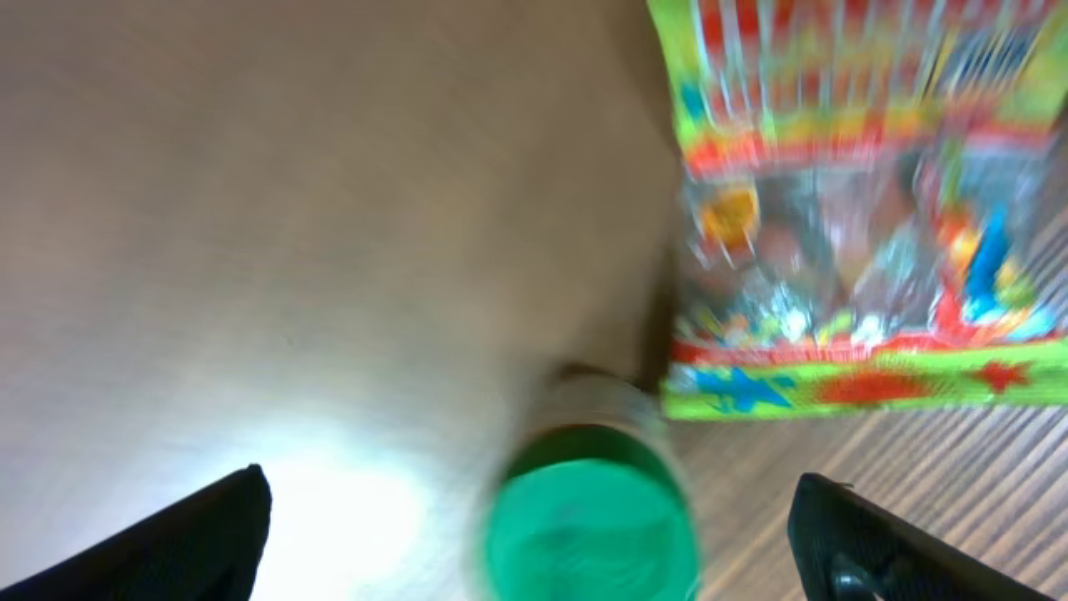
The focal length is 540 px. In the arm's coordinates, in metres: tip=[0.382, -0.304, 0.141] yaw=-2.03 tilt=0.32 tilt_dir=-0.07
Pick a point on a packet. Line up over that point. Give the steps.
Packet: at (865, 109)
Where the gripper would land: (572, 336)
Error right in the image: about 0.101 m
Error up in the image: about 0.088 m
Image right, in the arm's axes = (cos(yaw), sin(yaw)) = (cos(-2.03), sin(-2.03)) = (-0.443, -0.896)
Image up, in the arm's axes = (-sin(yaw), cos(yaw)) = (0.896, -0.443)
Move = error right * image right + error up * image up = 0.101 * (-0.443, -0.896) + 0.088 * (0.896, -0.443) = (0.034, -0.129) m
New position = tip + move = (0.382, -0.304) + (0.034, -0.129) = (0.416, -0.433) m
Length of the move = sqrt(0.034^2 + (-0.129)^2) = 0.133 m
Lined up already (within 0.02 m)? 0.133 >= 0.02, so no
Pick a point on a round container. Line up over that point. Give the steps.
Round container: at (591, 536)
Where the gripper would land: (572, 336)
Error right in the image: about 0.011 m
Error up in the image: about -0.039 m
Image right, in the arm's axes = (cos(yaw), sin(yaw)) = (cos(-2.03), sin(-2.03)) = (-0.443, -0.896)
Image up, in the arm's axes = (-sin(yaw), cos(yaw)) = (0.896, -0.443)
Move = error right * image right + error up * image up = 0.011 * (-0.443, -0.896) + (-0.039) * (0.896, -0.443) = (-0.040, 0.007) m
New position = tip + move = (0.382, -0.304) + (-0.040, 0.007) = (0.342, -0.297) m
Length of the move = sqrt((-0.040)^2 + 0.007^2) = 0.041 m
Lined up already (within 0.02 m)? 0.041 >= 0.02, so no
